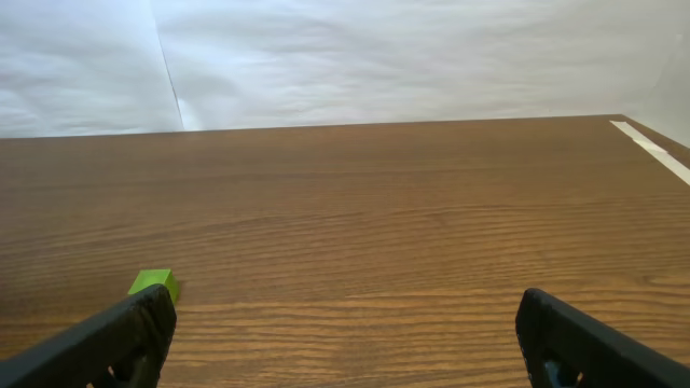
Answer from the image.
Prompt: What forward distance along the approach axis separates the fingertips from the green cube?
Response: About 159 mm

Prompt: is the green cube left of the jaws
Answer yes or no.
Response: Yes

